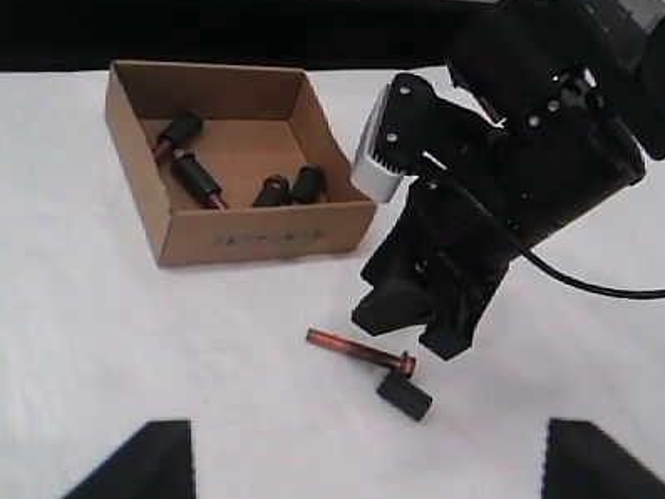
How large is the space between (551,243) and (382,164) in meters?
0.325

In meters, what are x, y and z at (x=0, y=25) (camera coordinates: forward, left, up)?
(0.636, 0.248, 0.167)

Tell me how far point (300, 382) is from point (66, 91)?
0.286 metres

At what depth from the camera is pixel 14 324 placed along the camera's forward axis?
1.579ft

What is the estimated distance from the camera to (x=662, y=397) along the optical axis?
611mm

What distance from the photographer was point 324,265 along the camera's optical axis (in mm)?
590

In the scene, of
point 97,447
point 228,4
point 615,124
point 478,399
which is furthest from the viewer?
point 228,4

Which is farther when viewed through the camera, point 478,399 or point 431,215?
point 478,399

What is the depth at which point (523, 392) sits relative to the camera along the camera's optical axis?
0.571 meters

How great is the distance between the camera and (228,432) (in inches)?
18.85

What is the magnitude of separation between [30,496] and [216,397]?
11.4 cm

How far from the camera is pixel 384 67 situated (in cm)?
83.5

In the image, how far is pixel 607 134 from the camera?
0.377 metres

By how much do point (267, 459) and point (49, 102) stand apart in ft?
1.017

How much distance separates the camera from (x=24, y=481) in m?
0.425

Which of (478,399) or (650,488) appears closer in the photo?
(650,488)

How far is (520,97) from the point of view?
0.385 meters

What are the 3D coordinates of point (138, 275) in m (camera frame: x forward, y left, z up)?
(0.532, 0.123, -0.017)

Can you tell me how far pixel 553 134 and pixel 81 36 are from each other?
0.433 meters

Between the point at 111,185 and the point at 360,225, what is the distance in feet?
0.569

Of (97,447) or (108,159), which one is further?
(108,159)

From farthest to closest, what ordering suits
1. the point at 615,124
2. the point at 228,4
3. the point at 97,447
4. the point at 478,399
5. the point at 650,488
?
1. the point at 228,4
2. the point at 478,399
3. the point at 97,447
4. the point at 615,124
5. the point at 650,488

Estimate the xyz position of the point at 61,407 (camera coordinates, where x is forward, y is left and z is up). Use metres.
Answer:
(0.457, 0.147, -0.086)
